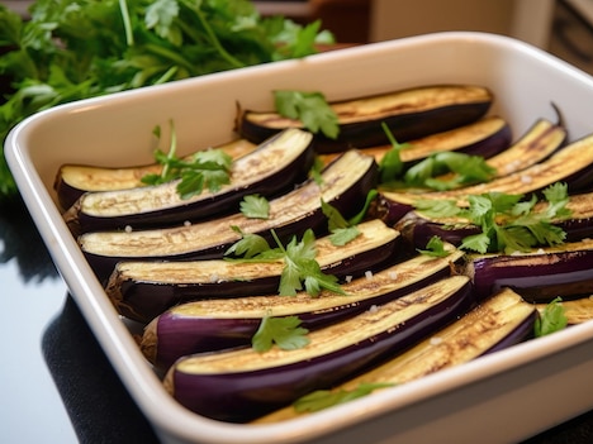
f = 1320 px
how far the roasted eggplant slice at column 303, row 305 from the green parsley leaf at column 335, row 396
Answer in a sentence.
Answer:
The distance of the roasted eggplant slice at column 303, row 305 from the green parsley leaf at column 335, row 396 is about 6.0 cm.
how far pixel column 546, row 190 from pixel column 303, row 368
Answer in a sentence.
Answer:
The distance of pixel column 546, row 190 from pixel column 303, row 368 is about 20.5 cm.
how far pixel column 208, row 178 from pixel column 8, row 258
Answer in a sentence.
Answer:
The distance of pixel column 208, row 178 from pixel column 8, row 258 is about 11.1 cm.
When you look at this photo, can you tell me which of the two, pixel column 208, row 178 or pixel column 303, row 368, is positioned farther away from the camera that took it? Answer in a sentence.
Answer:
Measured from the camera, the farther of pixel column 208, row 178 and pixel column 303, row 368 is pixel column 208, row 178.
How far from the camera would you say the roasted eggplant slice at column 303, row 305 is? Answer in a sentence.
Answer:
Seen from the camera, the roasted eggplant slice at column 303, row 305 lies at a depth of 57.4 cm.
How far is the green parsley leaf at column 335, row 396 from me, looking through this camera? Answer in a sentence.
Answer:
Seen from the camera, the green parsley leaf at column 335, row 396 lies at a depth of 52.7 cm.
what depth is pixel column 8, row 258 at
Answer in a sentence.
Answer:
The distance from the camera to pixel column 8, row 258 is 67.9 cm.
